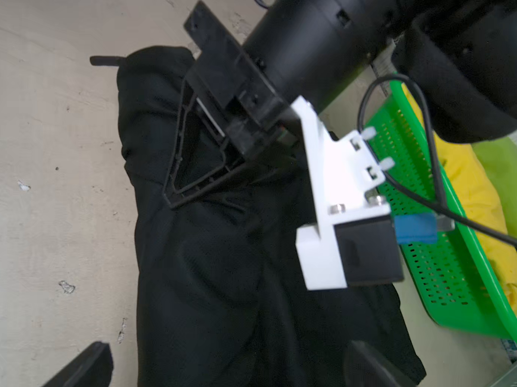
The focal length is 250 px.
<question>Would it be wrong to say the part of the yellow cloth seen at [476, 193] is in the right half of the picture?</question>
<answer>no</answer>
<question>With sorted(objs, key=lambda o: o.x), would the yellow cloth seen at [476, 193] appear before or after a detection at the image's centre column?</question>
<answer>after</answer>
